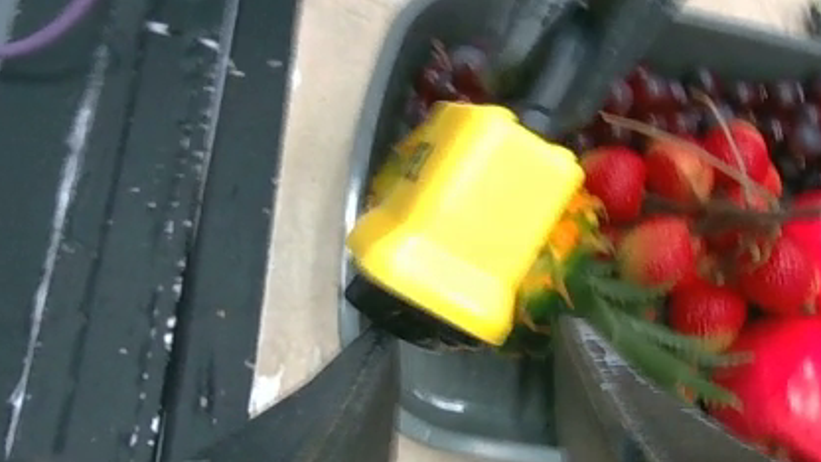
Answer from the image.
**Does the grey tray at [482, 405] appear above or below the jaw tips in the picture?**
Below

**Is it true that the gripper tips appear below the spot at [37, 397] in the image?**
No

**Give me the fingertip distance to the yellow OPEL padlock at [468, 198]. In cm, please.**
Around 3.3 cm

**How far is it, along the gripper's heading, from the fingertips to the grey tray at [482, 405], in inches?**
Around 4.3 in

